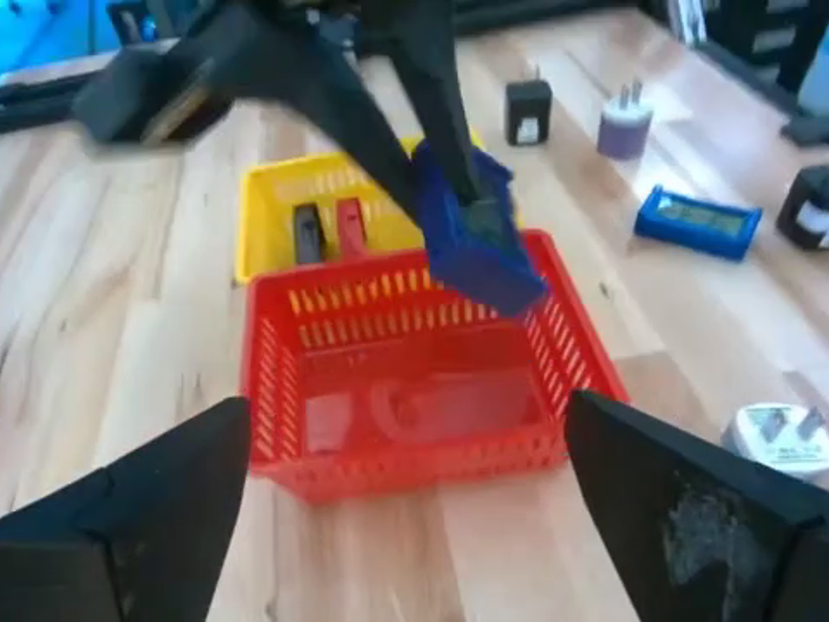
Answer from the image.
Gripper should avoid the yellow tray seen at (320, 178). Up or down in the image?
Down.

Which horizontal direction in the frame leads the yellow tray seen at (320, 178) to the blue rectangular digital clock?
Right.

